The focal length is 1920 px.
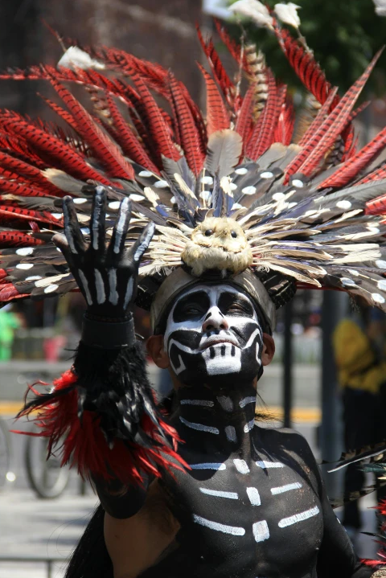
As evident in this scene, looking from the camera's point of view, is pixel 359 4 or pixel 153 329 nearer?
pixel 153 329

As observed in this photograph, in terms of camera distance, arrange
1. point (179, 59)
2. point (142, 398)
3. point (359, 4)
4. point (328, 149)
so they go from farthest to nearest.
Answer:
point (179, 59), point (359, 4), point (328, 149), point (142, 398)

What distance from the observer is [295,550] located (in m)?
5.50

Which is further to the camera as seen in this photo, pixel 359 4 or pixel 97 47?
pixel 359 4

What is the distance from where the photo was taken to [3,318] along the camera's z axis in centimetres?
3372

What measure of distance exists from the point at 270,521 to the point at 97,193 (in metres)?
1.31

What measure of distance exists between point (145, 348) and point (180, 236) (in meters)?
0.55

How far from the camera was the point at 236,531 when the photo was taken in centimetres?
533

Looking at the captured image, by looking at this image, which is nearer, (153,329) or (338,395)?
(153,329)

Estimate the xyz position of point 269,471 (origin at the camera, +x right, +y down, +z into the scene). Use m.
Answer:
(0.23, 0.54, 5.69)

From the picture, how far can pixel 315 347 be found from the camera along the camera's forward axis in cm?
3694

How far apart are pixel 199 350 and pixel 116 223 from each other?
885 mm

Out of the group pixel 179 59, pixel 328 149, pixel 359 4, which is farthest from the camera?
pixel 179 59

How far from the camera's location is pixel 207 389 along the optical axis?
5.59m

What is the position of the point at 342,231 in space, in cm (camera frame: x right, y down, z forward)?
(48, -18, 616)

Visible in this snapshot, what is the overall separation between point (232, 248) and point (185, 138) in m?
1.37

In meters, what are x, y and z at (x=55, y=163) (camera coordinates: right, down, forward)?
(-0.46, -0.42, 6.42)

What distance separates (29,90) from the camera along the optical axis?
38617mm

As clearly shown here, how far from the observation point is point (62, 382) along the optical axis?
16.1 feet

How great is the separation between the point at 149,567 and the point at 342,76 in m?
8.74

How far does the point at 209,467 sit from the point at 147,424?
0.69 metres

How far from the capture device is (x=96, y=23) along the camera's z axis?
1594 inches

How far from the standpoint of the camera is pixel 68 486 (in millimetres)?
19236
